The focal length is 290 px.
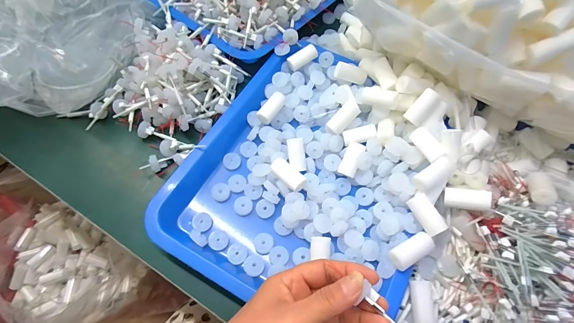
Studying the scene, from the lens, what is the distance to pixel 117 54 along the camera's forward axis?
40.6 centimetres

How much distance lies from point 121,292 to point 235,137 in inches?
18.58

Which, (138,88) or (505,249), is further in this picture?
(138,88)

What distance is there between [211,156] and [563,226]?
1.240 ft

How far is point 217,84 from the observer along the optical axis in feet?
1.208

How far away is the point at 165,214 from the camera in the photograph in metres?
0.310

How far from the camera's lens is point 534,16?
26.8 centimetres

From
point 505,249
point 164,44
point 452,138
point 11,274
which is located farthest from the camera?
point 11,274

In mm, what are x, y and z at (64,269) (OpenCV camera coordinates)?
(-456, 221, 600)

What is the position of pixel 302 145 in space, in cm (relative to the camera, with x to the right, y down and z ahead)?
(1.9, -2.0, 35.1)

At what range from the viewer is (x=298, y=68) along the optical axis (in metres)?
0.407

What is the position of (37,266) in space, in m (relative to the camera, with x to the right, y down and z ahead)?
(-0.517, 0.218, 0.606)

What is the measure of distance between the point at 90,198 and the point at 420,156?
0.392 m

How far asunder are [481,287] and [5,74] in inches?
21.93

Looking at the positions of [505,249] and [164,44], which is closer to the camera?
[505,249]

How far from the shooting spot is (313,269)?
0.237 m

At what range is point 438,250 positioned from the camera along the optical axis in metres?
0.303

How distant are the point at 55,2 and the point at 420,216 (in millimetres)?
525

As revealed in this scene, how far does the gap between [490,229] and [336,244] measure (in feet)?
0.501

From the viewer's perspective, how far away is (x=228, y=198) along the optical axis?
0.342 meters

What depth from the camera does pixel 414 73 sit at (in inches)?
13.46

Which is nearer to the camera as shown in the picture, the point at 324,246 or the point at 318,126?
the point at 324,246

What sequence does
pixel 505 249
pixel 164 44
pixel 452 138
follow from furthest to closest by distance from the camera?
pixel 164 44
pixel 452 138
pixel 505 249
